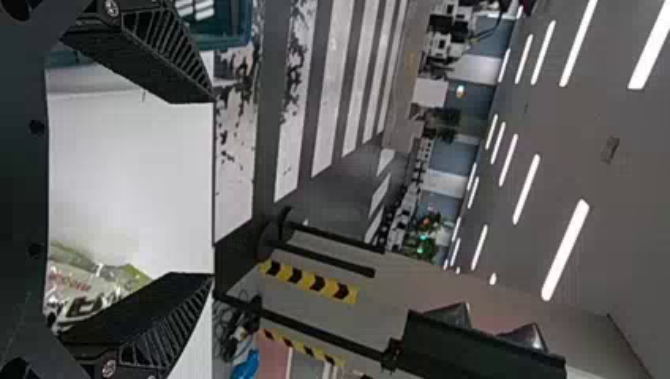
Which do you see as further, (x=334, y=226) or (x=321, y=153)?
(x=334, y=226)

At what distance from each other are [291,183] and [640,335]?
2722 millimetres

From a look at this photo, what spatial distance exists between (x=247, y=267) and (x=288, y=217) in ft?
2.066

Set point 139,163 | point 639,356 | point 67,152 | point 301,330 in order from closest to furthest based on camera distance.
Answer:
1. point 67,152
2. point 139,163
3. point 301,330
4. point 639,356

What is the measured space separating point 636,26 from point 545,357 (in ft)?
12.462

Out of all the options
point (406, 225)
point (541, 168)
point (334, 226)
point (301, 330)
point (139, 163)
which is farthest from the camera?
point (406, 225)

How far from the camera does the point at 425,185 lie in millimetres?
14390

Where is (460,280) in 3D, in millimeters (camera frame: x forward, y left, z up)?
(2906, -1066, -788)

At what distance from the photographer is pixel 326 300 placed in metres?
2.610

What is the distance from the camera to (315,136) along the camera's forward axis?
10.410 feet

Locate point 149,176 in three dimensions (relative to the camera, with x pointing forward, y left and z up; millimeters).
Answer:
(489, 266, 17)

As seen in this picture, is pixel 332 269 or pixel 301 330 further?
pixel 332 269

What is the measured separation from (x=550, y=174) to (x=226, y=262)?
4.661 metres

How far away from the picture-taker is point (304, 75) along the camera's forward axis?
2633mm

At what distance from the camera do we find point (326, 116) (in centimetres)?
331.2

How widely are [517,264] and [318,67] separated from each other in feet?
14.463

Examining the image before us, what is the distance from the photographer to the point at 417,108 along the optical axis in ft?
29.576

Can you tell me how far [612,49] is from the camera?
3894 millimetres

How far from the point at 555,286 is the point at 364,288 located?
8.246 ft

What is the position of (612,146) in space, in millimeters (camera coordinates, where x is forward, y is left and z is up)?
(3270, -2670, 405)

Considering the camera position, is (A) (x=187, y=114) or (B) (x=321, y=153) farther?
(B) (x=321, y=153)

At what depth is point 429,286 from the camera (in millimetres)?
2754

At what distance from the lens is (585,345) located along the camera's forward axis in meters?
2.326
